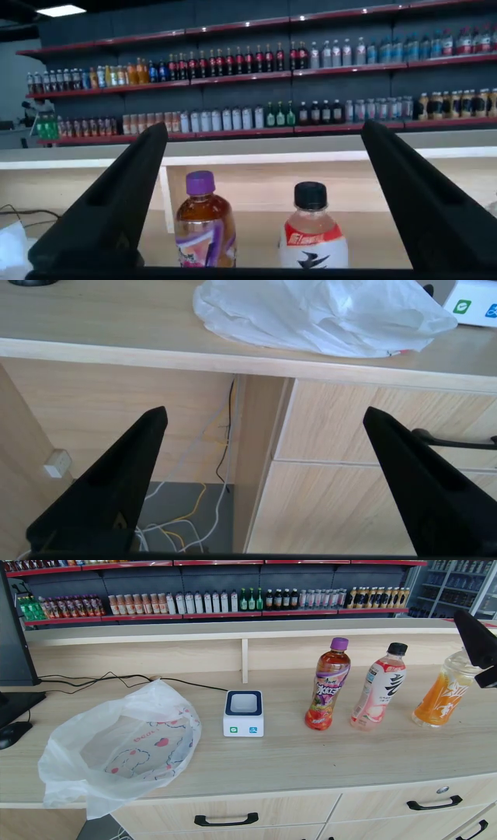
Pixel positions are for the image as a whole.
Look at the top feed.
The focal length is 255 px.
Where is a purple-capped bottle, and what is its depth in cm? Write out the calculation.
Pixel: (203, 226)
Edge pixels: (174, 221), (233, 218)
Size in pixels = sqrt((233 - 174)^2 + (221 - 218)^2) = 59 px
Actual size: about 5.3 cm
Distance from the camera = focal length * actual size / size in pixels = 255 * 5.3 / 59 = 22.9 cm
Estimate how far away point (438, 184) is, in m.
0.082
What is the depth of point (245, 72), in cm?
200.5
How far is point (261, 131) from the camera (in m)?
2.002
